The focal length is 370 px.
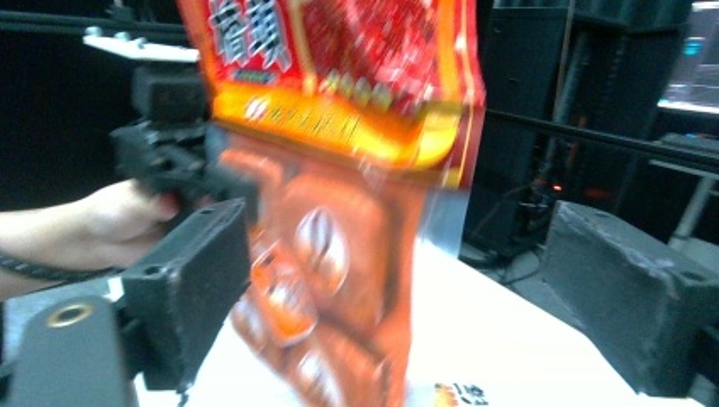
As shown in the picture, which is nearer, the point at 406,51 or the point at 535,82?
the point at 406,51

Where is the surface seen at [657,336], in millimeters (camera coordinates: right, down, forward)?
(52, 24, 64)

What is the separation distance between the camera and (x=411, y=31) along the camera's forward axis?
135mm

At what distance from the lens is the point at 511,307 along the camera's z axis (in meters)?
0.568

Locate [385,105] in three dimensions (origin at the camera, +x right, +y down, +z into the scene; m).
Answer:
(0.011, -0.038, 0.145)

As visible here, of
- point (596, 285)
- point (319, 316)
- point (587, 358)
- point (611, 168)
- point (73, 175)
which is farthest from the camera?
point (611, 168)

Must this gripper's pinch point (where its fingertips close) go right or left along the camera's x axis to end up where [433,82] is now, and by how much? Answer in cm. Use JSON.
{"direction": "right", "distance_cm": 1.9}

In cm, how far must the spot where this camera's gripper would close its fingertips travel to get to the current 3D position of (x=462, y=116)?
5.5

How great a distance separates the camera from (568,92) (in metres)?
1.704

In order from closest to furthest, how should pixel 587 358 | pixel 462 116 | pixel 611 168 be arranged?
pixel 462 116 → pixel 587 358 → pixel 611 168

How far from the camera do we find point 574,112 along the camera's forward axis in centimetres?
179.2

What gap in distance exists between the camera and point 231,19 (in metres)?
0.183

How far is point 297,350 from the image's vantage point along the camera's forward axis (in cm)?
20.4

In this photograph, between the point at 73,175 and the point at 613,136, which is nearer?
the point at 73,175

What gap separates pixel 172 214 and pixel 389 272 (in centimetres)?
17.2

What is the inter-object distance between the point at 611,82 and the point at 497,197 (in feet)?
2.520

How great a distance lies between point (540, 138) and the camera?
168.3cm

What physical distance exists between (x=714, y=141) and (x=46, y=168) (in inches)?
75.06

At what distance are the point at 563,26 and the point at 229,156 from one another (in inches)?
61.51

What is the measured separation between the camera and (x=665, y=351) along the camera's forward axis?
64 mm

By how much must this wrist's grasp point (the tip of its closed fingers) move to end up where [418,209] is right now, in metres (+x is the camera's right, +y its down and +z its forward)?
(0.015, -0.004, 0.035)

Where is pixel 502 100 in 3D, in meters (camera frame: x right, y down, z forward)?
(0.617, -0.436, 1.573)

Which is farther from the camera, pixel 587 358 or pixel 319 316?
pixel 587 358

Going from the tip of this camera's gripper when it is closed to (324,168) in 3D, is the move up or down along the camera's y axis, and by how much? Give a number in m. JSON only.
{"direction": "up", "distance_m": 0.022}

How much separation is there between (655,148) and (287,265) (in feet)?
3.690

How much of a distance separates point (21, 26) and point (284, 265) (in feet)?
3.061

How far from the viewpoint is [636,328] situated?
0.068 m
